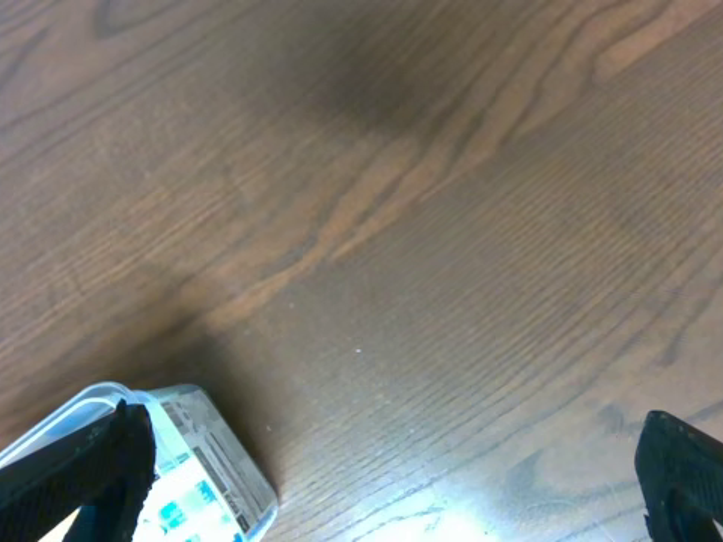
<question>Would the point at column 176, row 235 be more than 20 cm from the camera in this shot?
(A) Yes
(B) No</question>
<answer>A</answer>
